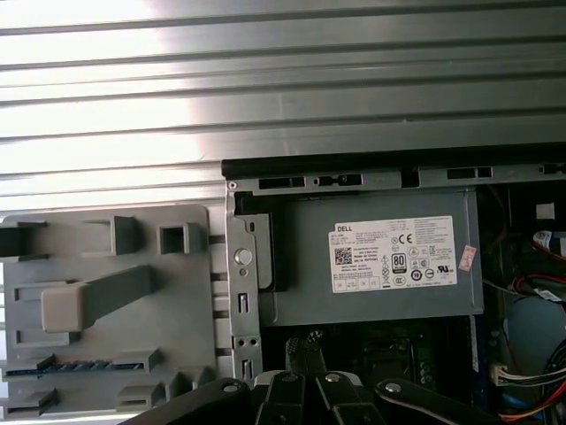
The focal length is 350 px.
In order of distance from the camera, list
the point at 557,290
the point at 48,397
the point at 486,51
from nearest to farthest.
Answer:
the point at 557,290 < the point at 48,397 < the point at 486,51

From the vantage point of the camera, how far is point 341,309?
214 millimetres

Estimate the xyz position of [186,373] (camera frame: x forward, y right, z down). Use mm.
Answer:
(360, -99, 161)

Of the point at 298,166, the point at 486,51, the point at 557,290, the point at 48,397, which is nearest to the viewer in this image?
the point at 298,166

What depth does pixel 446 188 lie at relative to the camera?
21.3 centimetres

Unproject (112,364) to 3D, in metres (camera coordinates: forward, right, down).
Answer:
(0.349, -0.170, 0.148)

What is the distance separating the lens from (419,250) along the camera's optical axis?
215mm

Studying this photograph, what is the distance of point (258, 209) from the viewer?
206 millimetres

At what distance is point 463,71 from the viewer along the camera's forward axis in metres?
0.378

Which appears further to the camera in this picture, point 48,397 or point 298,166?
point 48,397

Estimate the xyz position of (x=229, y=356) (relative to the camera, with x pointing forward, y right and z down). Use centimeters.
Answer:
(36.9, -5.5, 14.7)

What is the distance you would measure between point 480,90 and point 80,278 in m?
0.473

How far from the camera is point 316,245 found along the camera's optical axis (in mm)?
215

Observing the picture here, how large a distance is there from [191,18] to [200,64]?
2.08 inches

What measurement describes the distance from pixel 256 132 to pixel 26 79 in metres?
0.260

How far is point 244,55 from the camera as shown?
379 millimetres

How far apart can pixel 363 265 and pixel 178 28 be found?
33.0cm

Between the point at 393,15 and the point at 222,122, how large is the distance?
0.221 metres

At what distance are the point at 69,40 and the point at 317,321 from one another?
15.71 inches

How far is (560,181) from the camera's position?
21.1cm

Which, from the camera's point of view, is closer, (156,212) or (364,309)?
(364,309)

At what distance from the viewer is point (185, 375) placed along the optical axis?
0.358 m

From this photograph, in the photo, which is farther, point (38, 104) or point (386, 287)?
point (38, 104)
